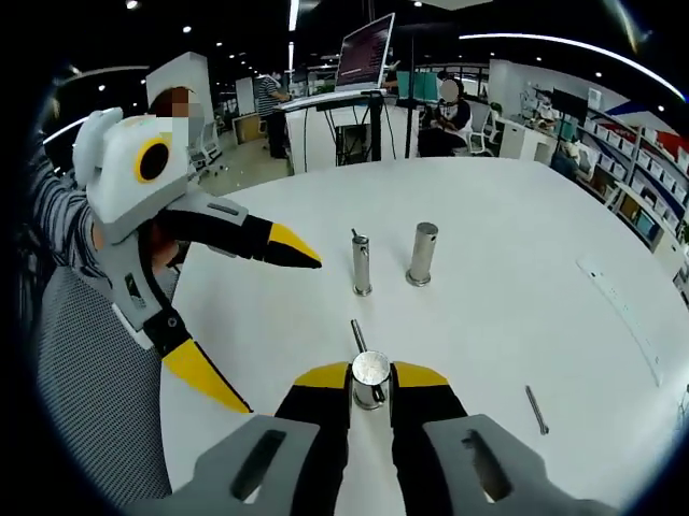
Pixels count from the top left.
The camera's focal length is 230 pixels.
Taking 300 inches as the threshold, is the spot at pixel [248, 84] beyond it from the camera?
No.
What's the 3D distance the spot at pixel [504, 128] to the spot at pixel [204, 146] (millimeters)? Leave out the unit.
4489
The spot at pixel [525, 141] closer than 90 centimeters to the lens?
No.
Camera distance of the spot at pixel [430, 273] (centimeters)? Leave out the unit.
23.8
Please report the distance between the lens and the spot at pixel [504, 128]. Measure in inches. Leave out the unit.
92.2
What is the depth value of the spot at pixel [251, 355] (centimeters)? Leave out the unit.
17.2
